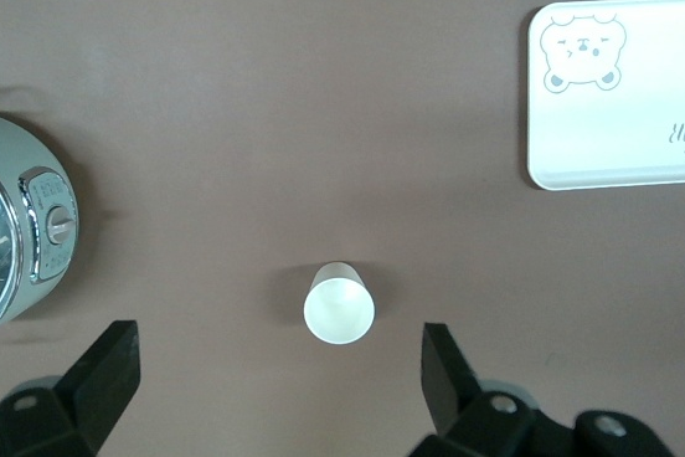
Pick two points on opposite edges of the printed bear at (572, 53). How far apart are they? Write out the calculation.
Physical span ~ 9.0 cm
Opposite edges: (546, 55), (620, 52)
Span in the image = sqrt((620 - 546)**2 + (55 - 52)**2) = 74 px
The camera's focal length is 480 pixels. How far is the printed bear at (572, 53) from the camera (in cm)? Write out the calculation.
Distance = focal length * physical span / span in the image = 480 * 9.0 / 74 = 58.4 cm
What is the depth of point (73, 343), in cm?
61.9
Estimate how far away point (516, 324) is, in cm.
61.9
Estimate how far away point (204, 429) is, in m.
0.638
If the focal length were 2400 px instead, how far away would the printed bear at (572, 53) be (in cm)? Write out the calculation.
Distance = focal length * physical span / span in the image = 2400 * 9.0 / 74 = 291.9 cm
